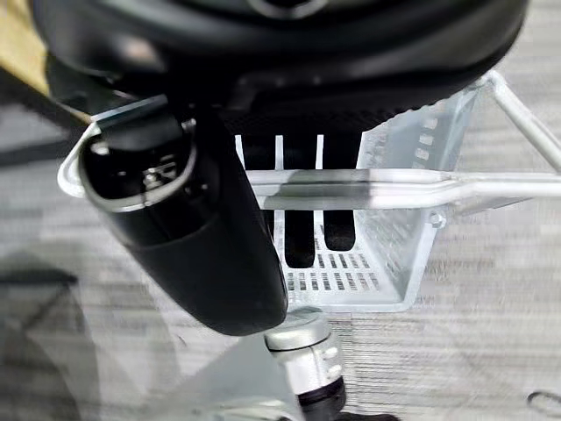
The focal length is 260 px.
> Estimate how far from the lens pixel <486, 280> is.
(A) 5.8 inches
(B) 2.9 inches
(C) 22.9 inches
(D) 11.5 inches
C
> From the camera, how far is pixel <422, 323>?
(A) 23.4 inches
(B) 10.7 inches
A
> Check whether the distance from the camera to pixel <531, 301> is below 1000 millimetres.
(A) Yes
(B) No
A
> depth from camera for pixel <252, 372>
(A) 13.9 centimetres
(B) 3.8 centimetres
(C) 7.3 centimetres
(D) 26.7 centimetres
D
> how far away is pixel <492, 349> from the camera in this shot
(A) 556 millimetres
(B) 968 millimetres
A
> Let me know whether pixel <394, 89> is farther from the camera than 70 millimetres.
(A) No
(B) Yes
A
